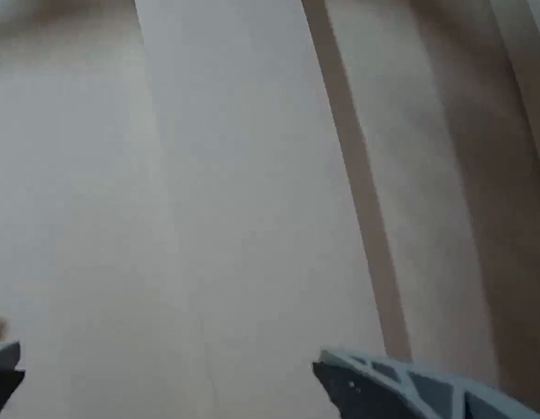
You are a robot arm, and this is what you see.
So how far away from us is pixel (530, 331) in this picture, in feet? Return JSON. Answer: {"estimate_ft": 5.3}
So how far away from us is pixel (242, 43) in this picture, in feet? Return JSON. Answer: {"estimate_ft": 4.4}
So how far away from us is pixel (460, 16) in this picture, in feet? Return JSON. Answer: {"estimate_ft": 5.6}
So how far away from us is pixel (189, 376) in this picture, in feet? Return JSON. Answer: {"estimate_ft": 4.6}
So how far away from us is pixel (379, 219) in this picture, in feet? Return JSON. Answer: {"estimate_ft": 5.2}
